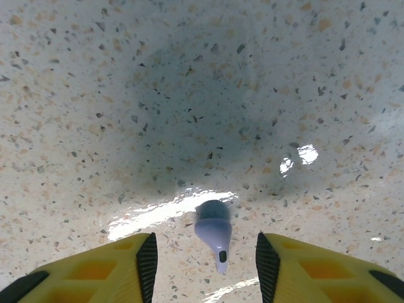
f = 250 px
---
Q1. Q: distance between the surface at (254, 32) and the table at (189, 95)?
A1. 0.032 metres.

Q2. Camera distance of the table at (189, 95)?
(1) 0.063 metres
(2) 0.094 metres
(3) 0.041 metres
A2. (2)

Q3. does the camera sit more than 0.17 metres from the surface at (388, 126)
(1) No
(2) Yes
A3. (1)

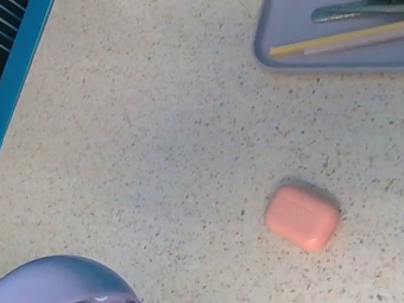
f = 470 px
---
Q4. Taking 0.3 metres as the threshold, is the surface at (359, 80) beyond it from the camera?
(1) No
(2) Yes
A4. (2)

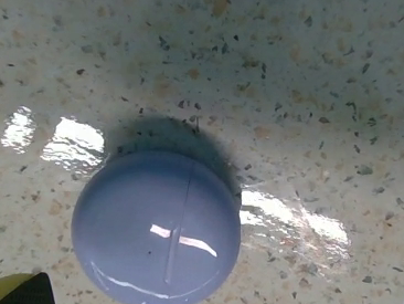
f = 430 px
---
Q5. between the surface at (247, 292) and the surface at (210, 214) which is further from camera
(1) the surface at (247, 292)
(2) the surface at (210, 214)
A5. (1)

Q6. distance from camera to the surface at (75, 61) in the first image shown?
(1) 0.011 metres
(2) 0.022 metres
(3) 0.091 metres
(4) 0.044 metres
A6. (3)

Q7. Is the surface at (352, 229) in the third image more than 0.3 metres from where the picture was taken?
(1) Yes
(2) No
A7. (2)

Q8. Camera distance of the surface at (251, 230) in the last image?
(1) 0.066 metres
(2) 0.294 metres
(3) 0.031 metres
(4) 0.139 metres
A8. (4)

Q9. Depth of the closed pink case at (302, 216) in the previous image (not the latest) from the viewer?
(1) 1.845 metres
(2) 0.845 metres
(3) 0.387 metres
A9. (3)

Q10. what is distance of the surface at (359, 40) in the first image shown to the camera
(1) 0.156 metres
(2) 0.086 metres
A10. (2)

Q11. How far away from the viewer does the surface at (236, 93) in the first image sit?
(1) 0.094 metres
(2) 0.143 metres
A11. (1)

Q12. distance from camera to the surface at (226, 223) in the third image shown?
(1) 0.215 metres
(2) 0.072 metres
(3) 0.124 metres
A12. (3)

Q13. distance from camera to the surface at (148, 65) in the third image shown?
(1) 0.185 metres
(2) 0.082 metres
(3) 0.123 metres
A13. (3)

